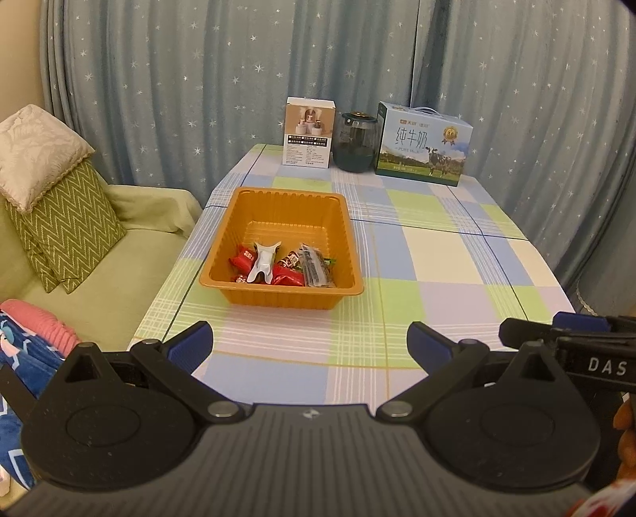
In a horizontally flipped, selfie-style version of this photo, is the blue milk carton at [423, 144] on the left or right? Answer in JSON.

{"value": "left"}

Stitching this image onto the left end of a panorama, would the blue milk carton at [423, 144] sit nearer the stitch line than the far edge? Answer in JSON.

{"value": "yes"}

